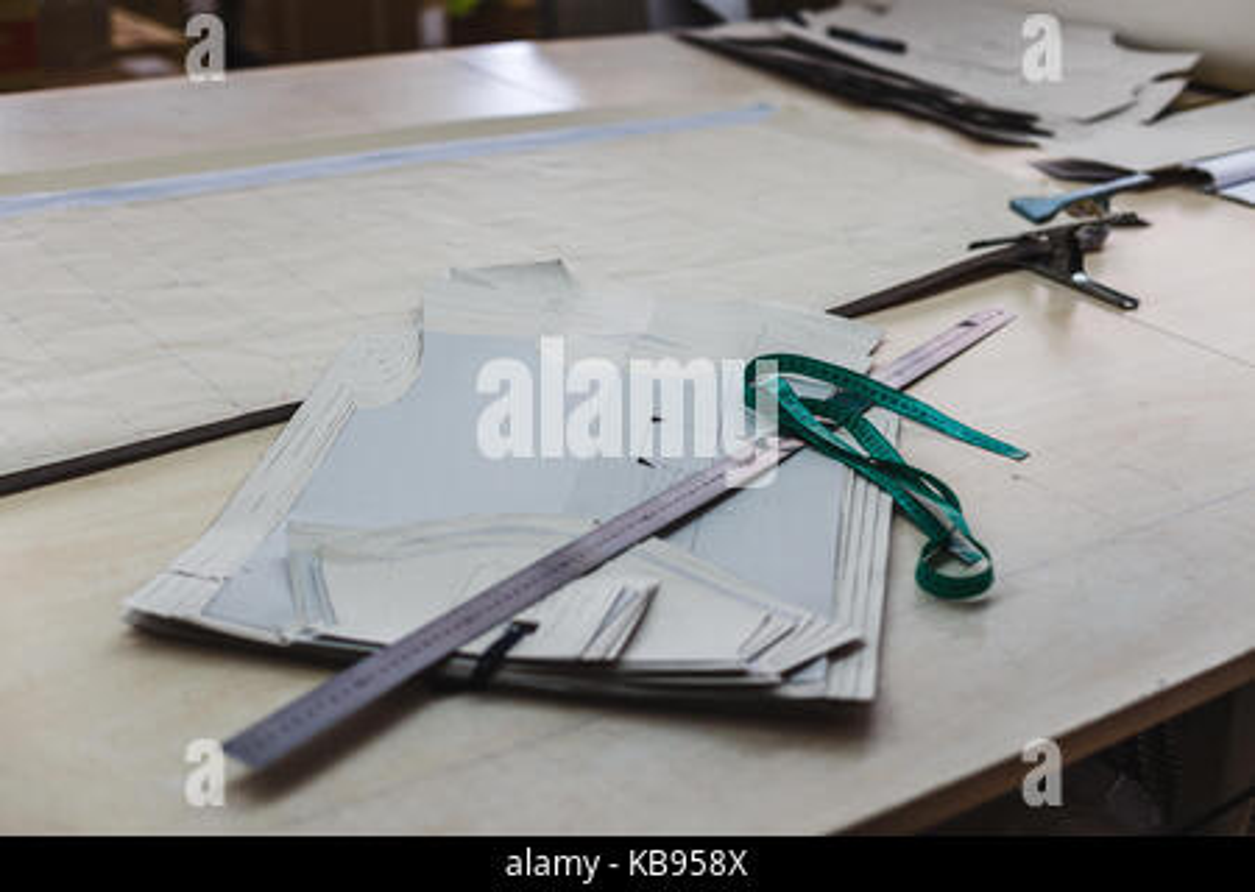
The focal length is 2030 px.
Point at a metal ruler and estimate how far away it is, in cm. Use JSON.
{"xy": [553, 572], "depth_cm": 114.4}
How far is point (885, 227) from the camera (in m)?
1.710
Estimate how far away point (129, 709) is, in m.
1.068
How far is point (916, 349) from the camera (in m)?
1.482
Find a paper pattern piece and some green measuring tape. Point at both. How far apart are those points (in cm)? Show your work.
Paper pattern piece: at (447, 480), depth ≈ 124.3 cm
Green measuring tape: at (882, 458), depth ≈ 128.5 cm
Gap in the image plane ≈ 27.2 cm
Depth gap = 128.5 − 124.3 = 4.2 cm
Distance = √(gap in the image plane² + depth gap²) = √(27.2² + 4.2²) = 27.5 cm
